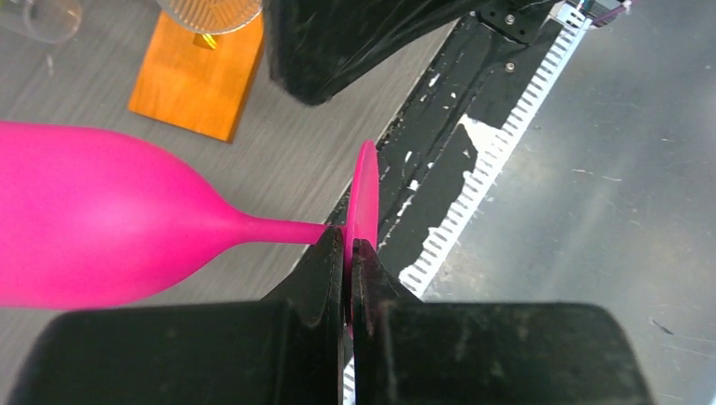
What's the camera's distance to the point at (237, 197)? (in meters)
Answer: 0.460 meters
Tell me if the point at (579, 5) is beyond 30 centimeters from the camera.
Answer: Yes
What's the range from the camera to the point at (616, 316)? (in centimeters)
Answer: 44.6 centimeters
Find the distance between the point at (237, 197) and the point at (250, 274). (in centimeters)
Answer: 8.9 centimeters
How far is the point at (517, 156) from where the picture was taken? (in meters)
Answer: 0.457 meters
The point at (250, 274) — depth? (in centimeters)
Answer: 45.5 centimeters
